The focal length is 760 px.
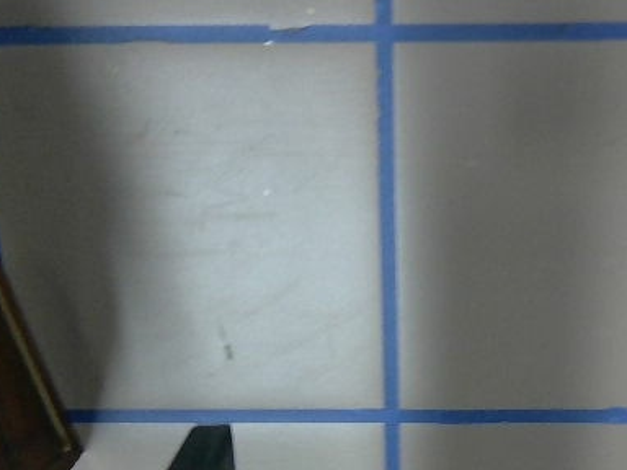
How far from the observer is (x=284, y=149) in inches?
17.34

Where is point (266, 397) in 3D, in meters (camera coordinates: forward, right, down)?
(0.483, -0.029, 0.102)

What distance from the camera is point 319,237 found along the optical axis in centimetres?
45.2

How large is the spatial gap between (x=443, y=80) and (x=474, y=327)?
0.483 feet

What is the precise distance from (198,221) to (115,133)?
0.220 feet

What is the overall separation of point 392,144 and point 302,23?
0.266 ft

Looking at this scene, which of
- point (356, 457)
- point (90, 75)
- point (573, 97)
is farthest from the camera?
point (356, 457)

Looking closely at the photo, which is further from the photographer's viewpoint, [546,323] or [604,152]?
[546,323]

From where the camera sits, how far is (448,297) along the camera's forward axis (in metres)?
0.451

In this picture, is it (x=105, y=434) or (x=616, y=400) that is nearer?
(x=616, y=400)

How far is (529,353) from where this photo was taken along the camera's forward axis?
0.453 meters

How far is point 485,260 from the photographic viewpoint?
44.2 centimetres

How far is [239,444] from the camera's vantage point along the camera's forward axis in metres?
0.495

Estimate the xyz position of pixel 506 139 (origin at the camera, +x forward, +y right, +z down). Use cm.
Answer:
(42.2, 10.8, -5.4)

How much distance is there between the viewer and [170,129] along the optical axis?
446mm

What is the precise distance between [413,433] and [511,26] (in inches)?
9.93

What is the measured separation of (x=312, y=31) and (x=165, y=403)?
0.246m

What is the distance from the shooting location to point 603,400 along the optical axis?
45.6 centimetres

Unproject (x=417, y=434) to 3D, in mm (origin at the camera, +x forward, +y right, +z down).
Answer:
(478, 65, 127)

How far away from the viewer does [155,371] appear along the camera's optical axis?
48.8cm

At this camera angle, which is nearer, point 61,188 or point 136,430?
point 61,188

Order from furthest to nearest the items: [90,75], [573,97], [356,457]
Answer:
[356,457]
[90,75]
[573,97]

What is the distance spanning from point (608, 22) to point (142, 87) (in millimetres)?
257
